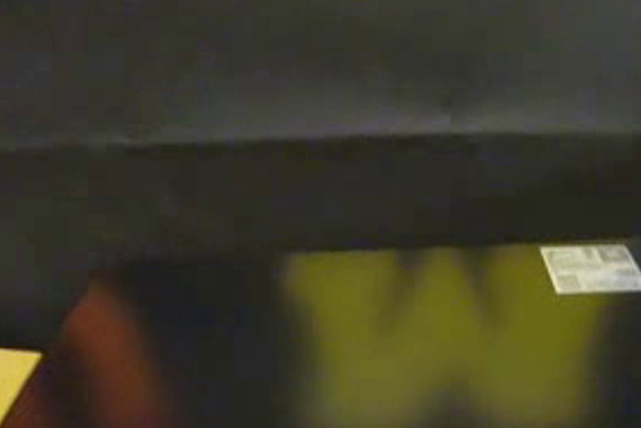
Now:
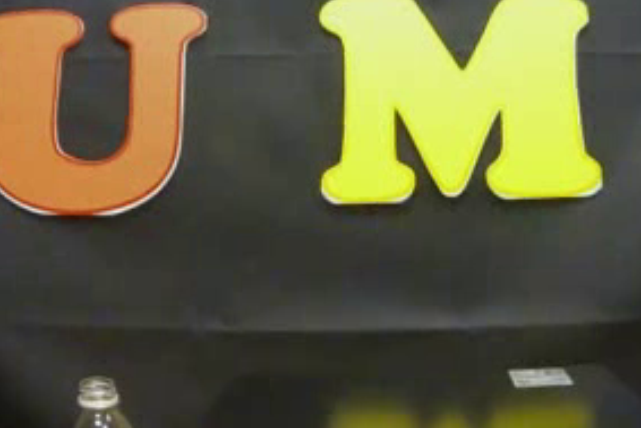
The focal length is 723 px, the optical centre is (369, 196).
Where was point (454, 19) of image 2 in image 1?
out of view
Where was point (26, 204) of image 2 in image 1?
out of view
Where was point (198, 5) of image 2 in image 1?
out of view
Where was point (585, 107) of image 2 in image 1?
out of view
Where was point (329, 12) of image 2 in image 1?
out of view
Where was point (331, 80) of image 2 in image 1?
out of view
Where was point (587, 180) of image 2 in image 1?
out of view
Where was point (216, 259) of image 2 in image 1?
[110, 53]
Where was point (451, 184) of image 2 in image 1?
out of view
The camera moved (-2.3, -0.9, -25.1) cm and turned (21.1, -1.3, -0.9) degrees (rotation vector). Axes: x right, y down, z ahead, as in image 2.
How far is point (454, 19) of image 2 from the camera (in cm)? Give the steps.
Same point in image 1: out of view, so can't triangulate
Depth ≈ 84.8 cm
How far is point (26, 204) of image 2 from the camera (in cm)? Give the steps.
Same point in image 1: out of view, so can't triangulate
Depth ≈ 82.7 cm
